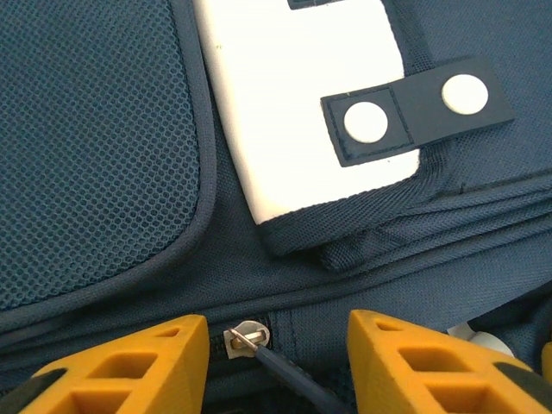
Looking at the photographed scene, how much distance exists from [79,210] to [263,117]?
0.181 feet

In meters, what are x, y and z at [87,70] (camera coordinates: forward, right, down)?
(0.097, -0.054, -0.039)

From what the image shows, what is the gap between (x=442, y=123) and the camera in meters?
0.10

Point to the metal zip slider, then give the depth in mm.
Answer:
(248, 335), 101 mm

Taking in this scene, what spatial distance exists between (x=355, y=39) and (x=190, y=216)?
75mm

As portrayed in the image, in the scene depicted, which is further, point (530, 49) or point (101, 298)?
point (530, 49)

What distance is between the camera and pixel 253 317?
0.10m

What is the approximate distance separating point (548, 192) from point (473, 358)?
7.0 centimetres

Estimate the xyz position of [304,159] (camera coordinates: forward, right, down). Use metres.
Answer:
(0.097, 0.009, -0.013)

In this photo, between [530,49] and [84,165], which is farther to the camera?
[530,49]

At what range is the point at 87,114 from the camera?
0.309ft

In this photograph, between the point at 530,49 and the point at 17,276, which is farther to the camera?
the point at 530,49

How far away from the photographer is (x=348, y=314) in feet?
0.34

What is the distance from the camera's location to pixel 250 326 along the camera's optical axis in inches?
4.01

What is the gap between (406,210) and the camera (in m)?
0.10

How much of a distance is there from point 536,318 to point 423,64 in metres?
0.10

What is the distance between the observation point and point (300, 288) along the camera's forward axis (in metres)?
0.10

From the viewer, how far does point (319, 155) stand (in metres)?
0.10
